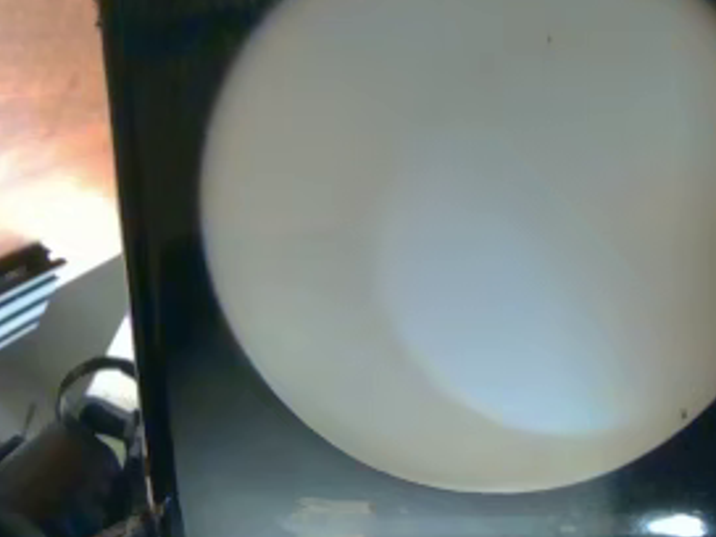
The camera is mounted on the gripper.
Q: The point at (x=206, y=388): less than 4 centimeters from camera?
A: Nope.
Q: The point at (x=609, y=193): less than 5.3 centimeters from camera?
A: Nope.
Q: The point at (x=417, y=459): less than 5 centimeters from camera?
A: Nope.
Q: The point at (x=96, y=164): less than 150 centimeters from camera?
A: Yep.
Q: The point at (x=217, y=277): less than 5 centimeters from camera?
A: Nope.
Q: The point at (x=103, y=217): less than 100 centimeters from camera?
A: Yep.
